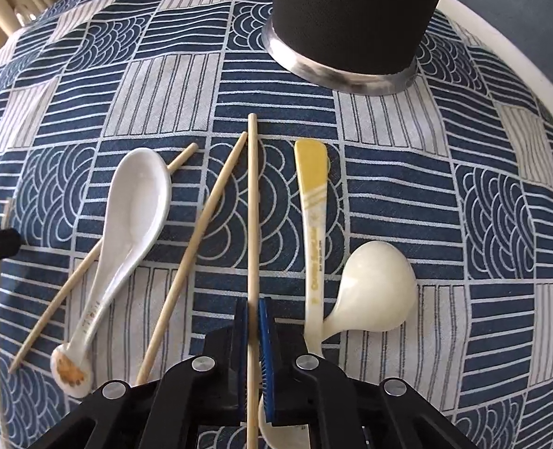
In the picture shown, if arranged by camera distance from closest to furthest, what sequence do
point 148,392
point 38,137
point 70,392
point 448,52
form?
point 148,392, point 70,392, point 38,137, point 448,52

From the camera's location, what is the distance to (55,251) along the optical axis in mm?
130

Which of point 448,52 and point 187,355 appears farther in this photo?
point 448,52

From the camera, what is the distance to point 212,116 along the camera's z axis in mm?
157

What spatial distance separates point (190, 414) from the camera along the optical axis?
0.056 meters

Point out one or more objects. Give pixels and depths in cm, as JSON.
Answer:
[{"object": "yellow-handled spoon", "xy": [313, 187], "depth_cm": 13.5}, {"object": "cream spoon", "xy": [378, 285], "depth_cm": 12.0}, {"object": "white ceramic spoon", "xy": [136, 216], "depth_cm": 12.1}]

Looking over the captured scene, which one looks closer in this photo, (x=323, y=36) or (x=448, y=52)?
(x=323, y=36)

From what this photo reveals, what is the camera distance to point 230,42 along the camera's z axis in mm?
178

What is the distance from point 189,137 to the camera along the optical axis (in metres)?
0.152

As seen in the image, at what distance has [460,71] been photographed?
182 millimetres

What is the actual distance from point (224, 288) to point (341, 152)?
0.094 meters

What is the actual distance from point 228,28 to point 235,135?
0.355 feet

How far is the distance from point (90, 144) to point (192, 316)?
0.420 feet

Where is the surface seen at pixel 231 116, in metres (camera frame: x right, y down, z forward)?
(-0.025, -0.063, 0.157)

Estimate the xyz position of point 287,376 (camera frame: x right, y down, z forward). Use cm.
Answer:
(0.4, 4.4, 7.5)

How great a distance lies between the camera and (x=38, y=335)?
11.6 cm

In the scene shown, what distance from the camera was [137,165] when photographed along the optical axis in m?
0.115

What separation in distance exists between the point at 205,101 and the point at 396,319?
15.9cm
